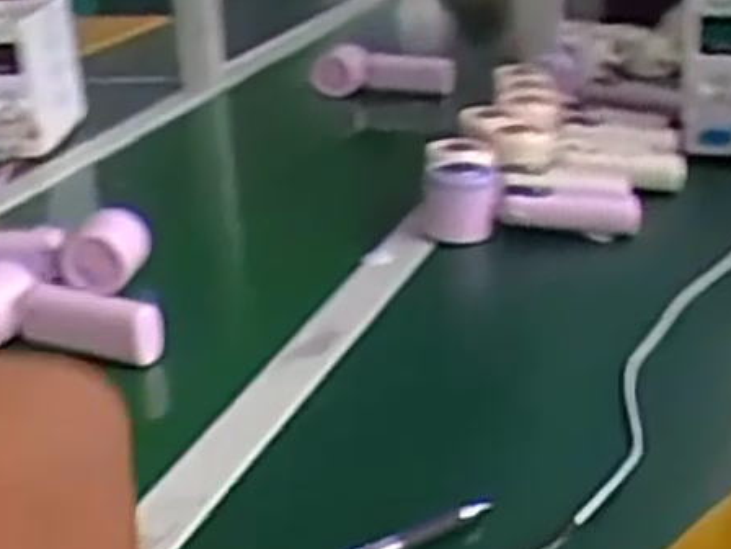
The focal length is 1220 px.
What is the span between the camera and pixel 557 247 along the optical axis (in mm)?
959

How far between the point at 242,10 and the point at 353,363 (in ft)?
5.354

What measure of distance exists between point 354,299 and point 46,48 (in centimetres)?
59.2

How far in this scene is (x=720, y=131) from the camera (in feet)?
3.549

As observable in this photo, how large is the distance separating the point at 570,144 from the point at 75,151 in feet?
1.757

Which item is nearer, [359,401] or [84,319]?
[359,401]

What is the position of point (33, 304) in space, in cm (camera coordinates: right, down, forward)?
(-23.0, 2.1, 83.1)

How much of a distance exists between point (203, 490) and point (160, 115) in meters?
0.843

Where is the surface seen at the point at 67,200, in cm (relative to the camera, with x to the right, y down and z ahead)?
(-31.2, -7.8, 125.9)

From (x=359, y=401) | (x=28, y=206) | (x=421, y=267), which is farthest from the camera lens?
(x=28, y=206)

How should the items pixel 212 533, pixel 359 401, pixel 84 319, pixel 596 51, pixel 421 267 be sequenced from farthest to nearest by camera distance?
pixel 596 51
pixel 421 267
pixel 84 319
pixel 359 401
pixel 212 533

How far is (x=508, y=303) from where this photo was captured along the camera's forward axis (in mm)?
873

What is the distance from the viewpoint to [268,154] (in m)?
1.662

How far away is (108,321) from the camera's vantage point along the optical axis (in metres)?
0.812

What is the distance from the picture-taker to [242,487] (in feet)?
2.167

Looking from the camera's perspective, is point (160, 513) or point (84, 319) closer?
point (160, 513)

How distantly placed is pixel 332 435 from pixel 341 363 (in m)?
0.094

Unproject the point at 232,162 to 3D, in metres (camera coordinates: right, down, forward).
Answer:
(-0.176, -0.148, 1.609)

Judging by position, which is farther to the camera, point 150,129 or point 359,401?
point 150,129

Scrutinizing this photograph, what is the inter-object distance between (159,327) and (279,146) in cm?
90.2

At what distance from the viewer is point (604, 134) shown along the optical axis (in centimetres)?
110.0

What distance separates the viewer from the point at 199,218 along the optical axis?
158.4 cm

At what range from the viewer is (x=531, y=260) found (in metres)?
0.943
